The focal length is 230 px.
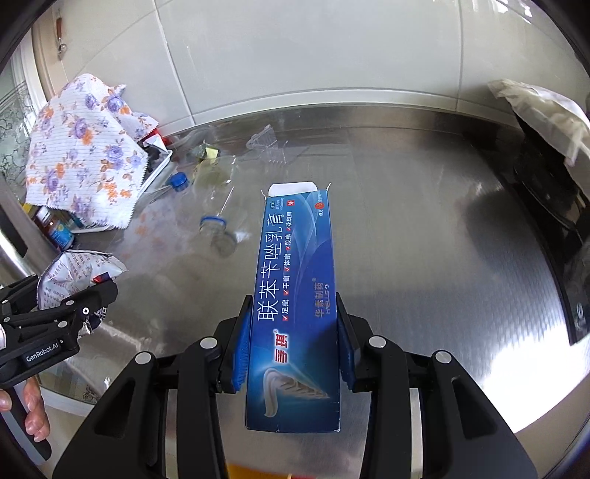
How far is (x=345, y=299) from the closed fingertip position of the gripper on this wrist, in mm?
73

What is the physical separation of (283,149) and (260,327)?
33.8 centimetres

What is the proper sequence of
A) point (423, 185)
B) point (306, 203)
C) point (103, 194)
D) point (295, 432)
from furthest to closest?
point (103, 194) > point (423, 185) > point (306, 203) > point (295, 432)

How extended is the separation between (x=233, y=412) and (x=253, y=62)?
50.6 cm

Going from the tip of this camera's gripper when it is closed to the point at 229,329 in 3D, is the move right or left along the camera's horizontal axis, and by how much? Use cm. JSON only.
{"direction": "left", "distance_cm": 2.8}

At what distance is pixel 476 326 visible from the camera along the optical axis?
14.2 centimetres

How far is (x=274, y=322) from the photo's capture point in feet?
0.32

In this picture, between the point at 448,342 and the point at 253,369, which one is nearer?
the point at 253,369

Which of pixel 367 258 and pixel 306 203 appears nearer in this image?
pixel 306 203

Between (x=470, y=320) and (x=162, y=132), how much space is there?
2.157ft

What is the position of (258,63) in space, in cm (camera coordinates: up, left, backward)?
(33.4, 6.6, -32.4)

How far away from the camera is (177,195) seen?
1.116ft

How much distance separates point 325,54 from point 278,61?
0.286ft

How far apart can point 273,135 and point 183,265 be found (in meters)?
0.29

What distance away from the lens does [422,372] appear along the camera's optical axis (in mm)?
62

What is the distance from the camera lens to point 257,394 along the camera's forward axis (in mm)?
78

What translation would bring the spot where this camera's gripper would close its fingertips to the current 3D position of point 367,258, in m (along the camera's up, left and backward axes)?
(0.021, -0.069, -0.080)

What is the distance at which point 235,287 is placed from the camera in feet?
0.70

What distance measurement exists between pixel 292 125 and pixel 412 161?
24.4cm

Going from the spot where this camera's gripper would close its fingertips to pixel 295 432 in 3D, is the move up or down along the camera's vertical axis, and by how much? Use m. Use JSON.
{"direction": "down", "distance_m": 0.039}

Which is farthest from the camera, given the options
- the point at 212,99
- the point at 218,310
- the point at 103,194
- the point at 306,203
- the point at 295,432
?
the point at 212,99

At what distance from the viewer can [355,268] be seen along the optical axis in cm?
20.4

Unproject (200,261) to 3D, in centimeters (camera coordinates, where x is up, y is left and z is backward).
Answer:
(-2.2, 10.6, -24.0)

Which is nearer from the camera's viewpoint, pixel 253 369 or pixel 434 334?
pixel 253 369

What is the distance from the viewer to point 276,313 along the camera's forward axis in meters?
0.10

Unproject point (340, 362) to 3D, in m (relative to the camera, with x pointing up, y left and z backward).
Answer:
(-0.048, -0.019, -0.081)

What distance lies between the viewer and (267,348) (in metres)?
0.09
